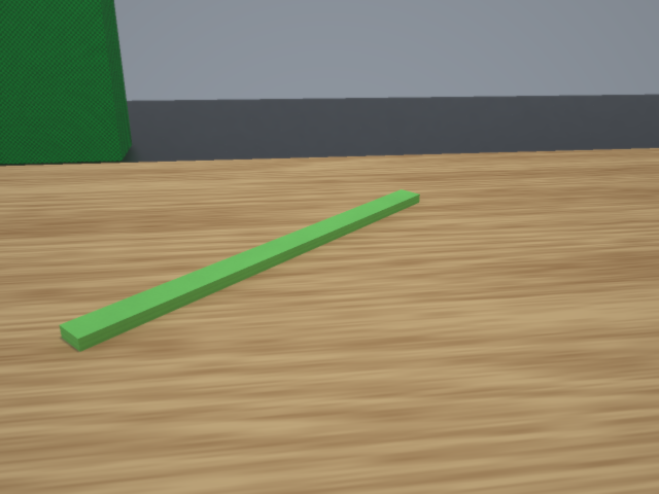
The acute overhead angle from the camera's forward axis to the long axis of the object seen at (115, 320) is 41 degrees.
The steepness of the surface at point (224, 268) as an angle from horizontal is 0 degrees.
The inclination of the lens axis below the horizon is 24 degrees.
